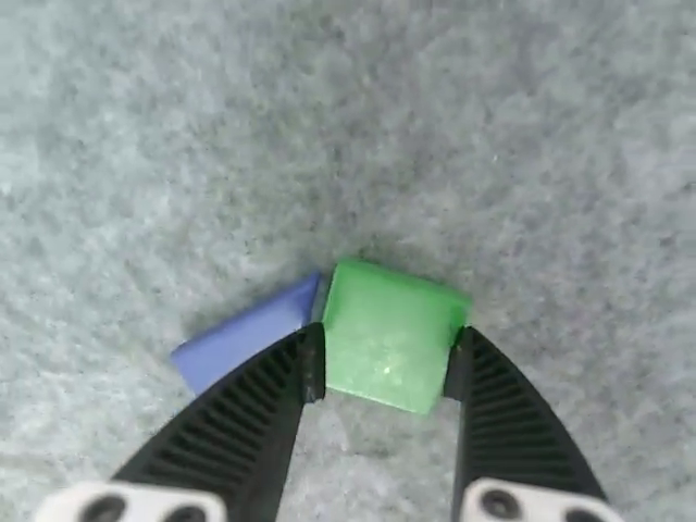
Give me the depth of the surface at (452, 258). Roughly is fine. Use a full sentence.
In this image, the depth of the surface at (452, 258) is roughly 13 centimeters.
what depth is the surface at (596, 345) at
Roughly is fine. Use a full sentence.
The camera is separated from the surface at (596, 345) by 13 centimeters.
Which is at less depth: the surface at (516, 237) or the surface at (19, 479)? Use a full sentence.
Checking the surface at (516, 237) against the surface at (19, 479), the one with less depth is the surface at (516, 237).
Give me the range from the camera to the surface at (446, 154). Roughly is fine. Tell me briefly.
The camera depth at the surface at (446, 154) is 12 centimeters.
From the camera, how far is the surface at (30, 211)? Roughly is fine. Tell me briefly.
The camera depth at the surface at (30, 211) is 14 centimeters.
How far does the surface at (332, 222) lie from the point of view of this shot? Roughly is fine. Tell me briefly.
The depth of the surface at (332, 222) is 13 centimeters.
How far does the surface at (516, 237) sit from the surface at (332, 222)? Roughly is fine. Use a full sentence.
Measured point to point, the surface at (332, 222) and the surface at (516, 237) are 5 centimeters apart.
